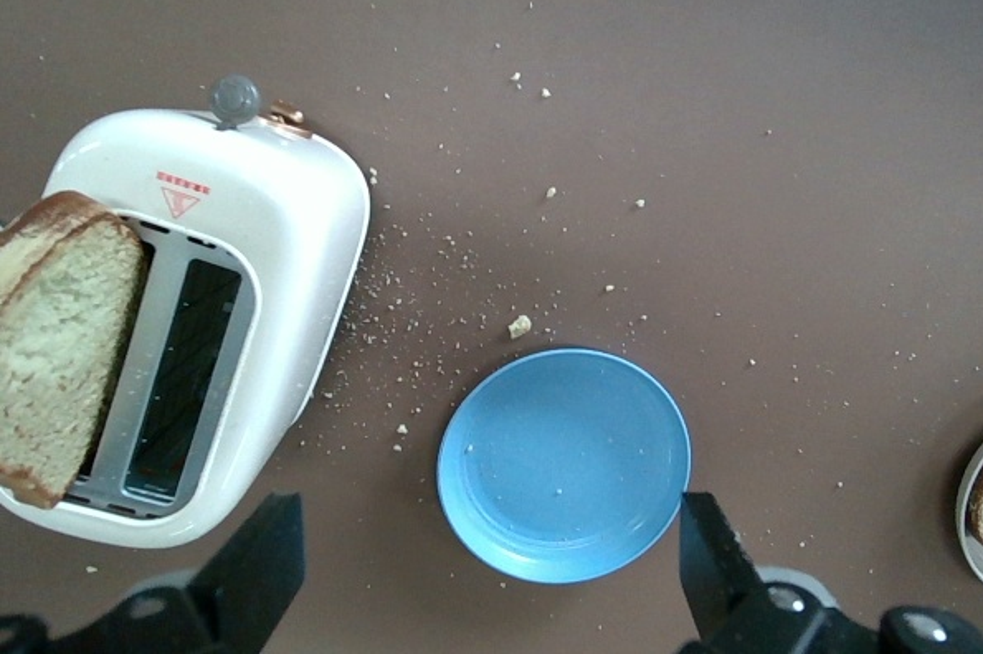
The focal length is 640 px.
horizontal and vertical TCP correction for the slice at 71,258 ... left: 171 millimeters, then up: 57 millimeters
left-right and up-down from the gripper axis to the toaster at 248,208 ... left: 124 millimeters, then up: 76 millimeters
the blue plate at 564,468 horizontal side vs hand ... right
